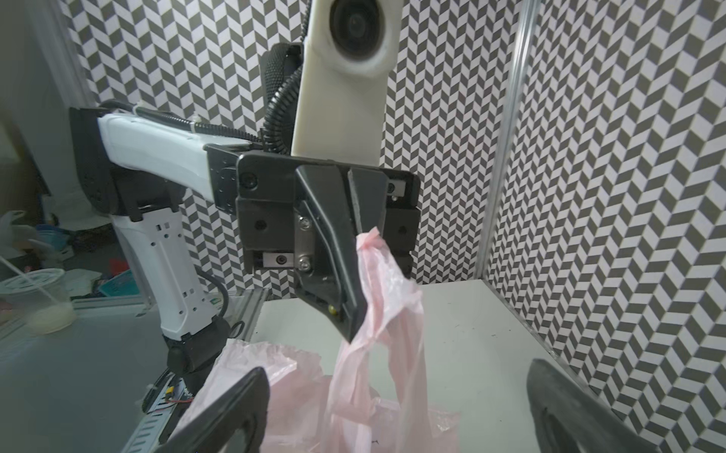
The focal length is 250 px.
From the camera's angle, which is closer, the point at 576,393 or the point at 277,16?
the point at 576,393

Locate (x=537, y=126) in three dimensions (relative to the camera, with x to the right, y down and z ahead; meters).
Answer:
(0.387, -0.259, 0.639)

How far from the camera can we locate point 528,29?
0.63 m

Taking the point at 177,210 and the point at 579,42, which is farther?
the point at 579,42

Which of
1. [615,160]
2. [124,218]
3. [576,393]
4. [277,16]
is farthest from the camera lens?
[277,16]

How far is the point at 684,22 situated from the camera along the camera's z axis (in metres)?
0.37

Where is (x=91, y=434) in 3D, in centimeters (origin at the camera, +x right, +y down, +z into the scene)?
(-48.8, 30.9, 42.1)

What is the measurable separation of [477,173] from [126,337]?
100.3cm

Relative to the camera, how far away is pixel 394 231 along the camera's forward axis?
166 mm

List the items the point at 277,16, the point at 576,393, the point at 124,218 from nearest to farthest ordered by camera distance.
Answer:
the point at 576,393, the point at 124,218, the point at 277,16

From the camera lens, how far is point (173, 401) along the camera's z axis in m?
0.46

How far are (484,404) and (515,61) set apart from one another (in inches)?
30.35

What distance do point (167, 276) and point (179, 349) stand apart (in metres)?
0.12

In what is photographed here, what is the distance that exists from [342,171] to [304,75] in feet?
0.15

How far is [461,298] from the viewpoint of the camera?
81.7 centimetres

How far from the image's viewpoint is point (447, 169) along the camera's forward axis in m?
0.75

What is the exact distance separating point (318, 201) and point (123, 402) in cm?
65.5

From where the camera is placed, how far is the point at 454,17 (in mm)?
603

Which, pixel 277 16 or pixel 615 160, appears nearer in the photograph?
pixel 615 160

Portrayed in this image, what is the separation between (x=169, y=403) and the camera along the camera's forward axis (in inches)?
18.18

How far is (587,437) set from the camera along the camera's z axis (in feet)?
0.21

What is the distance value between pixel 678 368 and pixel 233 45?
0.99 m

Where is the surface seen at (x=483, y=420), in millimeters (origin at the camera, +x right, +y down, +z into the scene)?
(183, 321, 469)
